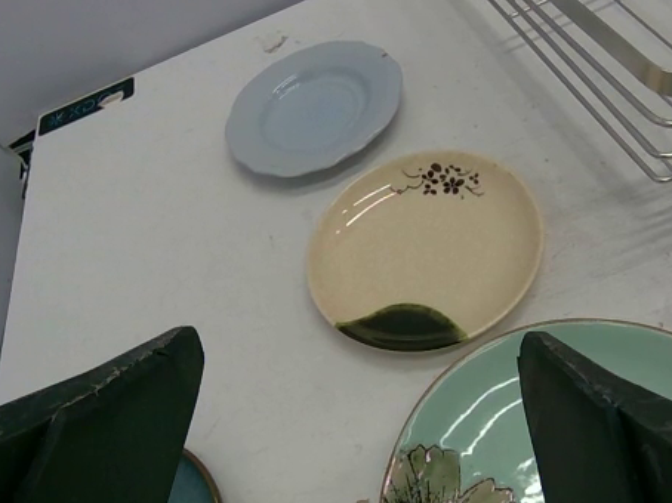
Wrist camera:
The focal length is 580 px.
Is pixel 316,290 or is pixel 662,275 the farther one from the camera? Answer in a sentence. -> Of pixel 316,290 and pixel 662,275, the more distant from the viewpoint is pixel 316,290.
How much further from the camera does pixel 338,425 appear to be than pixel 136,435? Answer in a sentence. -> Along the optical axis, pixel 338,425 is offset behind pixel 136,435 by 8.4 inches.
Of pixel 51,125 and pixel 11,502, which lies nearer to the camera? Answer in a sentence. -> Of pixel 51,125 and pixel 11,502, the lower depth value goes to pixel 11,502.
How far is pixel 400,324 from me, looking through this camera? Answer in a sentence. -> From the viewpoint of this photo, pixel 400,324 is 13.7 inches away.
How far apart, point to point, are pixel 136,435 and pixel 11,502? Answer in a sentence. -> From pixel 136,435 to pixel 11,502 it is 1.5 inches.
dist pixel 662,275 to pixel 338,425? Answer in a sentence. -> The distance from pixel 662,275 to pixel 338,425 is 7.9 inches.
